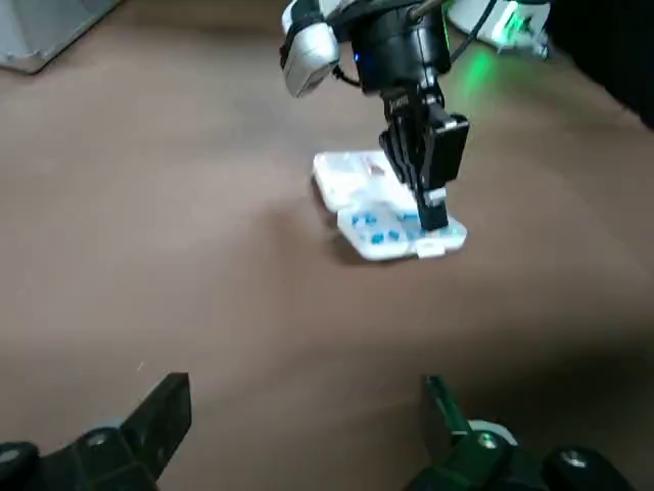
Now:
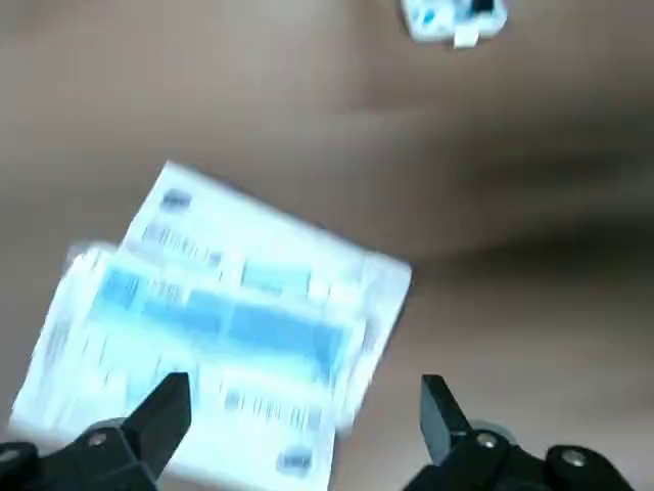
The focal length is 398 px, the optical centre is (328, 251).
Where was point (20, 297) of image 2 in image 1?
out of view
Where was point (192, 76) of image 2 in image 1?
[40, 360]
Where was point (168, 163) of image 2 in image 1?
out of view
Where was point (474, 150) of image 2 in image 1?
hidden
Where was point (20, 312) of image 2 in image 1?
out of view
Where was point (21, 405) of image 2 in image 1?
out of view
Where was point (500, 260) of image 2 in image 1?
out of view
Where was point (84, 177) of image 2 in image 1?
out of view
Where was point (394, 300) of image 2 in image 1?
out of view
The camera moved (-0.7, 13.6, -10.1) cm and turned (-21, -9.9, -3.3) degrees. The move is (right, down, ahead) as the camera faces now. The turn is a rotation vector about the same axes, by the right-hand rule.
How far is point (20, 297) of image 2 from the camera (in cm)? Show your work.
Match in image 1: out of view, so can't triangulate
Depth by eye: about 32.8 cm
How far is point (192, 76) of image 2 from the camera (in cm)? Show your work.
Match in image 1: (40, 360)
Lens distortion: small
With the camera's turn undone = (40, 360) rotated by (21, 9.9, 3.3) degrees = (138, 195)
Parallax in y = 195 - 76 = 119 px
Pixels from centre = 195 - 251 = -56 px
Depth = (focal length * move down - pixels from centre * move ahead) / parallax = (398 * 13.6 - (-56) * (-10.1)) / 119 = (5412.8 - 565.6) / 119 = 4847.2 / 119 = 40.7 cm
